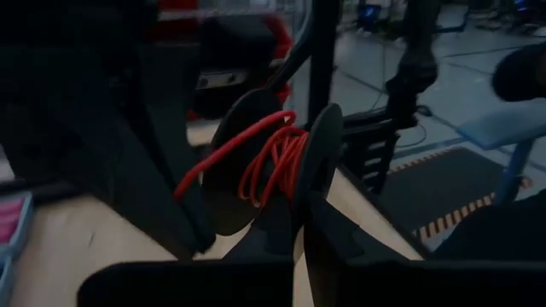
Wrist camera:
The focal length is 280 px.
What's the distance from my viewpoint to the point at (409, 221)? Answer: Approximately 1.472 m
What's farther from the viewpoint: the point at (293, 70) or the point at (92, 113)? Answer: The point at (293, 70)
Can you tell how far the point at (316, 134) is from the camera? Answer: Approximately 0.099 m
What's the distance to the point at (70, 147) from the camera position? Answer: Approximately 0.106 m
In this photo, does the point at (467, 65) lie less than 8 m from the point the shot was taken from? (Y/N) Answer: Y
